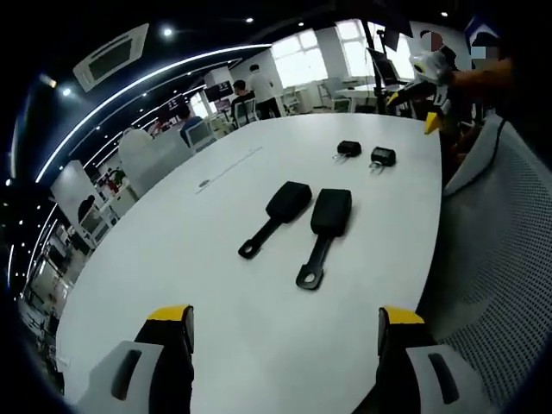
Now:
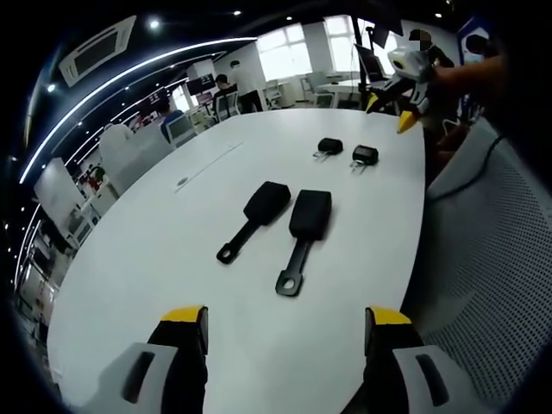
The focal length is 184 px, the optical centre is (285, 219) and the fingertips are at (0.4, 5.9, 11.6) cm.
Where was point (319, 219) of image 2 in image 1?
[340, 217]
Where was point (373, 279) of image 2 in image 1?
[391, 276]
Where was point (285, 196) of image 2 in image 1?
[306, 195]
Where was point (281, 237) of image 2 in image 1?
[303, 234]
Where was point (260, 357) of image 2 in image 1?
[277, 351]
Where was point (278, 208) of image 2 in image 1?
[299, 206]
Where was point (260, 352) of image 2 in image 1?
[277, 346]
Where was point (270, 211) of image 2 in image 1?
[292, 210]
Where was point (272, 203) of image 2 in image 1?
[293, 202]
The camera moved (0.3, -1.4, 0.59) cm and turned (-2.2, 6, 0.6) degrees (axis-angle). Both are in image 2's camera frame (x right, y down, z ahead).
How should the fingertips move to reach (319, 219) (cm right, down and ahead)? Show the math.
In image 1: (340, 217)
Lens distortion: small
Corrected for the turn = (340, 217) rotated by (2.2, -6, -0.6) degrees = (320, 210)
Parallax in y = 210 - 219 = -9 px, too small to triangulate
Depth by eye: about 23.7 cm
Right of the camera = (x - centre x) * depth / focal length = (319 - 285) * 23.7 / 184 = 4.4 cm
Down from the camera = (y - centre y) * depth / focal length = (219 - 219) * 23.7 / 184 = 0.0 cm
Offset = (right, down, depth) - fingertips = (4.4, 0.0, 23.7) - (0.4, 5.9, 11.6) = (4.0, -5.9, 12.1) cm
Is that point where the fingertips would close? no
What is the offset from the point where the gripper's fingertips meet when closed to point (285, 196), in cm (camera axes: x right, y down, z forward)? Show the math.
In image 1: (306, 195)
Lens distortion: small
Corrected for the turn = (306, 195) rotated by (2.2, -6, -0.6) degrees = (286, 188)
Parallax in y = 188 - 196 = -8 px, too small to triangulate
Depth by eye: about 29.7 cm
Right of the camera = (x - centre x) * depth / focal length = (285 - 285) * 29.7 / 184 = 0.0 cm
Down from the camera = (y - centre y) * depth / focal length = (196 - 219) * 29.7 / 184 = -3.7 cm
Offset = (right, down, depth) - fingertips = (0.0, -3.7, 29.7) - (0.4, 5.9, 11.6) = (-0.4, -9.6, 18.1) cm
Is that point where the fingertips would close? no
